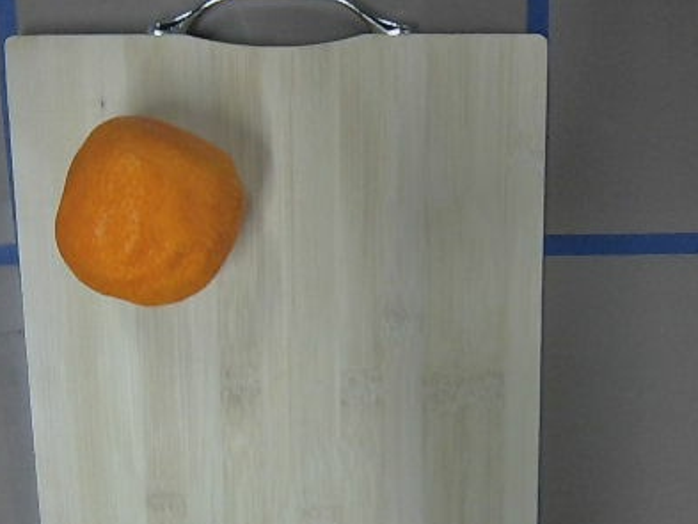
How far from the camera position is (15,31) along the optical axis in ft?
1.247

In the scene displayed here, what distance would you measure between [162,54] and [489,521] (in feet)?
0.886

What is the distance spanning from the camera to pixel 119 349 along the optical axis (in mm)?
394

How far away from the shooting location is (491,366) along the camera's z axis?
1.277 ft

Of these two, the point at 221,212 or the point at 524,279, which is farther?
the point at 524,279

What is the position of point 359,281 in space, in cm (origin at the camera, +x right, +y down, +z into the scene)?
(0.5, 0.9, 38.4)

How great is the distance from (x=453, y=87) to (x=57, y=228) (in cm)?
17.9

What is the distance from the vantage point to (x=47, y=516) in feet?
1.341

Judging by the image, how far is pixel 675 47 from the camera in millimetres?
374

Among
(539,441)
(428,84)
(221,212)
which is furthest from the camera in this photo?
(539,441)

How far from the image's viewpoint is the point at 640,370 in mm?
398

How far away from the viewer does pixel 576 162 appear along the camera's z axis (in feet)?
1.257

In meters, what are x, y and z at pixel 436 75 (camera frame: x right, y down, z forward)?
(0.039, -0.083, 0.368)

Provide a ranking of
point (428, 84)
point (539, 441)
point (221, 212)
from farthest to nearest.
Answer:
1. point (539, 441)
2. point (428, 84)
3. point (221, 212)

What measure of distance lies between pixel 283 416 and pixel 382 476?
0.057 metres

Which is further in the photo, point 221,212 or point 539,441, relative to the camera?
point 539,441

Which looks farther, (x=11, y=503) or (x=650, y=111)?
(x=11, y=503)

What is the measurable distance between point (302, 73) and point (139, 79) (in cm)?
7.4

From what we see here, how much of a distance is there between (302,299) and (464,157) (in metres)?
0.099

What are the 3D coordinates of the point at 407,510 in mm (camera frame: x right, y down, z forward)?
(29, 122, 402)

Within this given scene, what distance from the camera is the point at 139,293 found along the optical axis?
323 millimetres

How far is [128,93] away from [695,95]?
257 mm

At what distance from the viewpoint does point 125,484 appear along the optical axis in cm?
40.5
